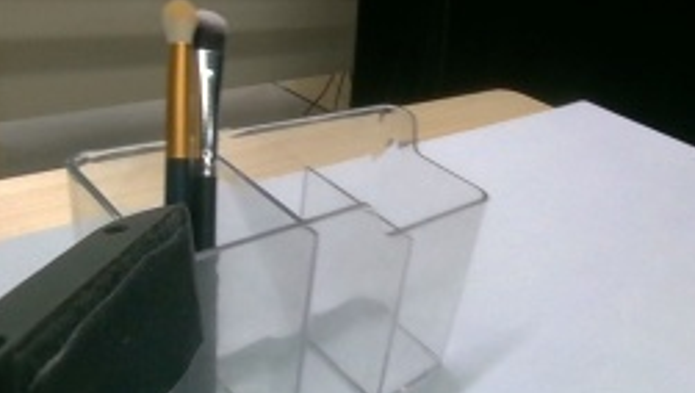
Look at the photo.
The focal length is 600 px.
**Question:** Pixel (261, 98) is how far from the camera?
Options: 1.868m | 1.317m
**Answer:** 1.868m

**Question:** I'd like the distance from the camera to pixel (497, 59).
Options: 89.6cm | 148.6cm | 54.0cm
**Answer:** 148.6cm

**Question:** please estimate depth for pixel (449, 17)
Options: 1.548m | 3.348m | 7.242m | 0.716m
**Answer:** 1.548m

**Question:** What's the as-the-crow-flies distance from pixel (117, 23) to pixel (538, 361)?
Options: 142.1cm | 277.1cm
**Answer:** 142.1cm

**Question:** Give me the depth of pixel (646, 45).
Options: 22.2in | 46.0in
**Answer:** 46.0in

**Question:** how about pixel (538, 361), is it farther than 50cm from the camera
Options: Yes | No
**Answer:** No

